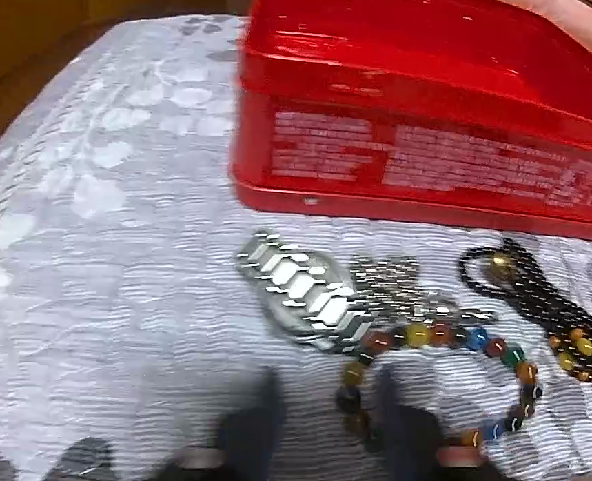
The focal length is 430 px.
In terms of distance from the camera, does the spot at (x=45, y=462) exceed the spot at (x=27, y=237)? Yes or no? No.
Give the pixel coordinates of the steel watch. (x=308, y=289)
